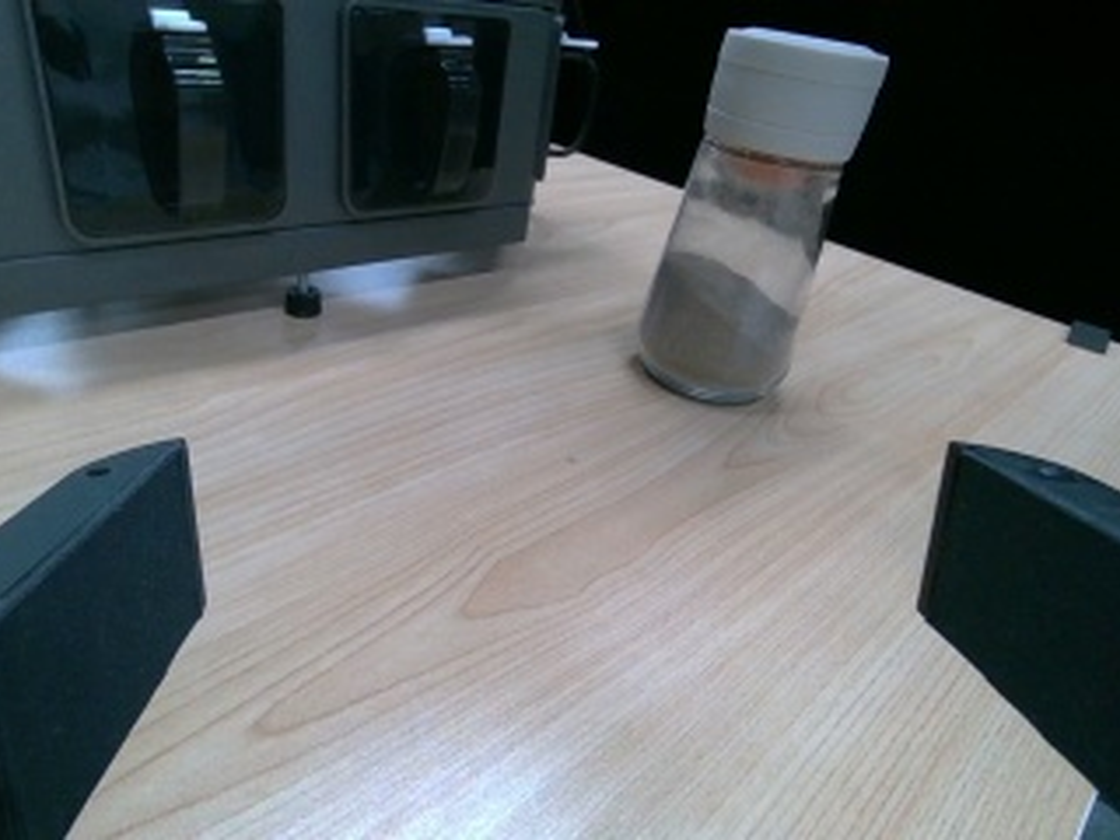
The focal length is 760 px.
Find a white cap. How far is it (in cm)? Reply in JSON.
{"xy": [796, 82], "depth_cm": 26.3}
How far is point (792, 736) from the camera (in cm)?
18.3
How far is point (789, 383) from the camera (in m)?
0.356
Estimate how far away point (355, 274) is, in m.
0.402
